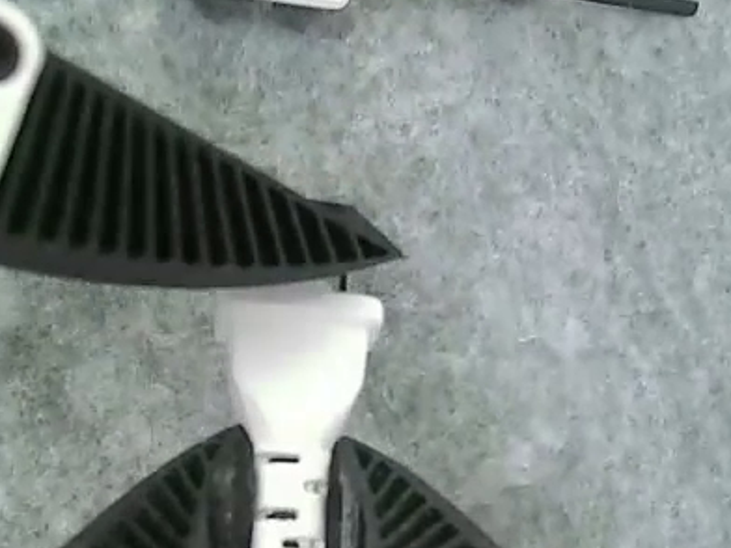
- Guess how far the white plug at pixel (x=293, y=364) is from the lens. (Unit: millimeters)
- 127 millimeters.
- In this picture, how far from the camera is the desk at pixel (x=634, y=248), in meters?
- 0.289 meters.
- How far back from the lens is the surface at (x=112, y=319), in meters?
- 0.219 meters.
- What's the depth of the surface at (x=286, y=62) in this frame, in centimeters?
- 24.8 centimeters.
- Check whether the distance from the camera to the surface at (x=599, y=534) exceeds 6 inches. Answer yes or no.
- Yes.
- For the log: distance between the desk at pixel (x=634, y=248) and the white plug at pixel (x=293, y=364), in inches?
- 7.6 inches.
